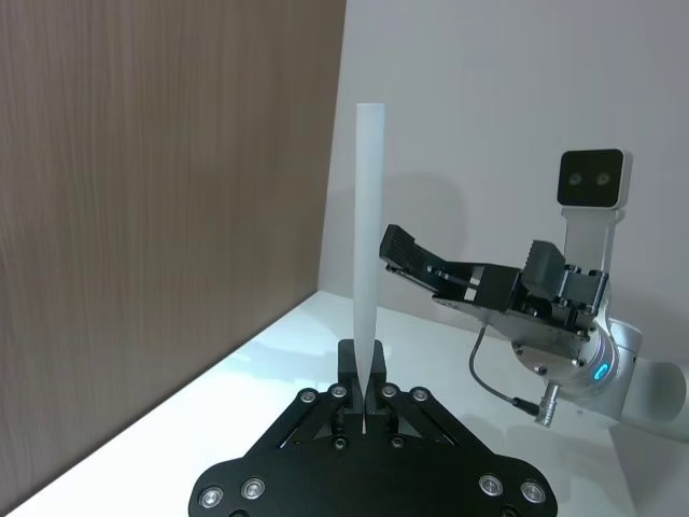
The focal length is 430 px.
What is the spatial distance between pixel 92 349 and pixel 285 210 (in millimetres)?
350

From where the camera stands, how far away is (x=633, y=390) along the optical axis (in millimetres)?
367

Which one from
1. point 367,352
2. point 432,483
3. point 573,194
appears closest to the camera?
point 432,483

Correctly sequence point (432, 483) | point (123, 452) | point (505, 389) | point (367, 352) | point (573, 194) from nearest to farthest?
point (432, 483) < point (367, 352) < point (573, 194) < point (123, 452) < point (505, 389)

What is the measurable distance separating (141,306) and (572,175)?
1.321ft

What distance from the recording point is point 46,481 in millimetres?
370

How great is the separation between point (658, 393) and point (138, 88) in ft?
1.69

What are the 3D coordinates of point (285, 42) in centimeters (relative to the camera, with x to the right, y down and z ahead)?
(-7.6, -28.7, 55.5)

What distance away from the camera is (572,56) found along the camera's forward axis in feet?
1.89

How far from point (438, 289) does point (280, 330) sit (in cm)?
48.2

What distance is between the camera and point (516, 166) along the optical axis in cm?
64.9

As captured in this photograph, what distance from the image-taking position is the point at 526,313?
219 mm

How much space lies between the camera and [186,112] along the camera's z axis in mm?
423

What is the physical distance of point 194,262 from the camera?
486mm

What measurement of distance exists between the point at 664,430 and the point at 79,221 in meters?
0.51

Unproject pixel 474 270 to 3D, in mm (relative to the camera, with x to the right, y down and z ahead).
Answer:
(75, 6, 242)

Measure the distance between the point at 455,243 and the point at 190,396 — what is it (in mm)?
474

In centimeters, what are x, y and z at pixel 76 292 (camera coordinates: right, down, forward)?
(-22.3, 2.7, 35.2)

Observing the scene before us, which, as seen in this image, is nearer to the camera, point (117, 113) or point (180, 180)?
point (117, 113)

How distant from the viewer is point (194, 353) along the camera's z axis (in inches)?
20.82

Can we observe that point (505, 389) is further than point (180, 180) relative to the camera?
Yes

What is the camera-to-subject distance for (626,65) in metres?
0.55

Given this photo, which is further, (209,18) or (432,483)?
(209,18)
